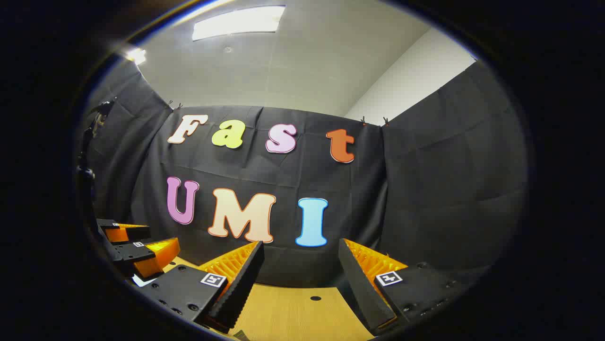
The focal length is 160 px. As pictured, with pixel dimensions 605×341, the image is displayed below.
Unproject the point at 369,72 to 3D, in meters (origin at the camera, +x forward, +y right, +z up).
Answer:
(1.560, 0.958, 1.661)

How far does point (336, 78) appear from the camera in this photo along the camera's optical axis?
1813mm

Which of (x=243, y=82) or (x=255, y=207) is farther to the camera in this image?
(x=243, y=82)

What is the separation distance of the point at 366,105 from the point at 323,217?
2033mm

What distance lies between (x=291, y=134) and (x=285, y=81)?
1.66m

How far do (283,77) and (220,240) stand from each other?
2375 millimetres

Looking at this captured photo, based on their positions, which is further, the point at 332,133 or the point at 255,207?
the point at 332,133

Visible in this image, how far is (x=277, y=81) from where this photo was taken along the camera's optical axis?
192.9 centimetres

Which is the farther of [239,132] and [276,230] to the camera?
[239,132]

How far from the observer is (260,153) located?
2.900ft

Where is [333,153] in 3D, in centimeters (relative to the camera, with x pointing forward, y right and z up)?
(96.4, 20.2, 15.3)

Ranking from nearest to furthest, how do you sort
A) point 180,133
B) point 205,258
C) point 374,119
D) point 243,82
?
point 205,258 < point 180,133 < point 374,119 < point 243,82

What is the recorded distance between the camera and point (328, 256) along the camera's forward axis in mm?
700

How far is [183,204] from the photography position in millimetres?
656

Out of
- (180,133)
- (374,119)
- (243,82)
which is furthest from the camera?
(243,82)

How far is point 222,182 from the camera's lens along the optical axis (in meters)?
0.76

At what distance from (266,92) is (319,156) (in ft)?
6.67

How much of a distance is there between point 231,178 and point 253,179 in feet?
0.40

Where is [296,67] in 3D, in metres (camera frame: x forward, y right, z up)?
(1.647, -0.096, 1.703)

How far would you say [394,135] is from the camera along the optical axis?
970 mm

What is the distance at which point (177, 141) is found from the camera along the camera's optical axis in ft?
2.58

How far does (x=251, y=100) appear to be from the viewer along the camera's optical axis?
236.6 cm

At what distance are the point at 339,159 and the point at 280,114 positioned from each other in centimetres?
56.1
